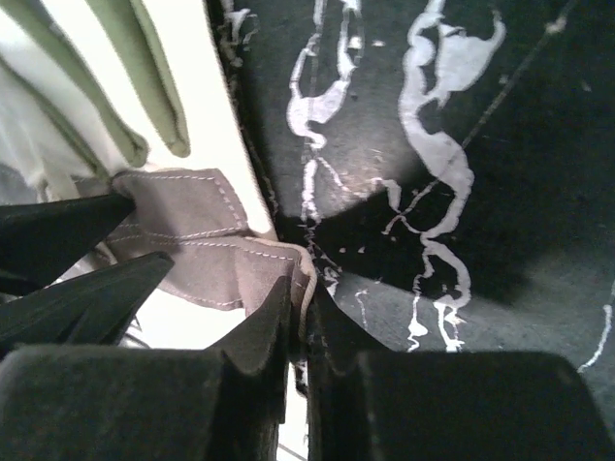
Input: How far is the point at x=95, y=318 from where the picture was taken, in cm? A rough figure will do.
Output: About 16cm from the camera.
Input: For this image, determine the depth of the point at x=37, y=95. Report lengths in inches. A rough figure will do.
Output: It's 7in away.
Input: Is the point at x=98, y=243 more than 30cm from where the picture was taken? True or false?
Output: False
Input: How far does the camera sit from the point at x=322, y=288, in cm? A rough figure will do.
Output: Around 13cm.
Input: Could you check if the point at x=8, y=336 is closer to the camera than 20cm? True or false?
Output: True
